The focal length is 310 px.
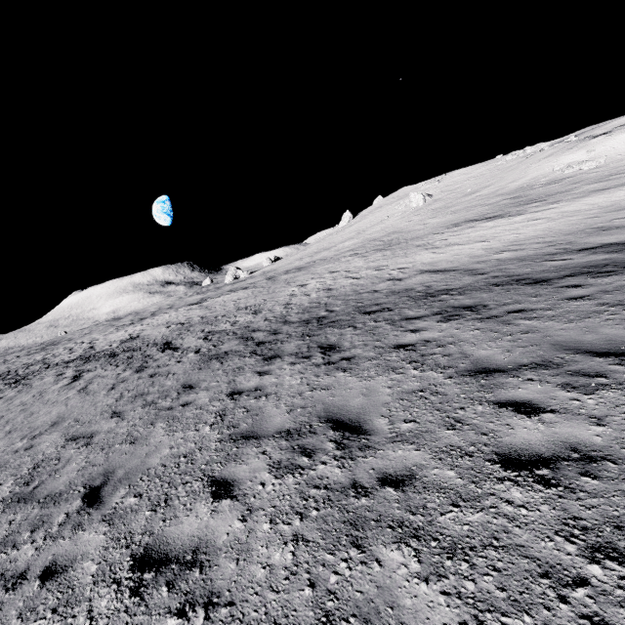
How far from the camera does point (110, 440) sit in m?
6.80

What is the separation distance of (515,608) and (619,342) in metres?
4.69

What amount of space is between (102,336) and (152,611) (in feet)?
130

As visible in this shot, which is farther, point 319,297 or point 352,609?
point 319,297

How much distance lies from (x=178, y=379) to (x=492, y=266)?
12636 millimetres

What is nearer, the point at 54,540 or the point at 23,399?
the point at 54,540

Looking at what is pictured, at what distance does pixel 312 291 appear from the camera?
2017cm

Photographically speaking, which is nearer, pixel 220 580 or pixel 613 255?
pixel 220 580

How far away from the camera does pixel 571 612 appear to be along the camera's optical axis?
2031 mm

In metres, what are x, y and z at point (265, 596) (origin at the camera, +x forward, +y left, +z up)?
(2.69, 0.41, -2.44)

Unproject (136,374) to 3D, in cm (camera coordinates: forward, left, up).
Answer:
(1237, 698, -245)

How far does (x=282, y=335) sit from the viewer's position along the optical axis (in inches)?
462

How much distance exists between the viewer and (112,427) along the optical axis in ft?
24.8

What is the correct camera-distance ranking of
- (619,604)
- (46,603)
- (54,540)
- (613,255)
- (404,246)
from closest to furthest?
(619,604)
(46,603)
(54,540)
(613,255)
(404,246)

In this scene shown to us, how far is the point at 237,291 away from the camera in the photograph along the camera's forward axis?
36.6m

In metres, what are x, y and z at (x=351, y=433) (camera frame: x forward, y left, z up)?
(4.60, -0.57, -1.78)

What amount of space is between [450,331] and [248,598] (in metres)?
6.34

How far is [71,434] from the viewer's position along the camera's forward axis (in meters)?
7.91

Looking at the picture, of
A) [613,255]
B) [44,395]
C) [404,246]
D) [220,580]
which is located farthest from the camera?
[404,246]

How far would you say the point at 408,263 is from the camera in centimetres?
1916

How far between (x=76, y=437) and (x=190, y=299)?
170 ft

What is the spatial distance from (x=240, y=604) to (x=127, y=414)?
6902mm

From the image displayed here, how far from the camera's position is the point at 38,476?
242 inches
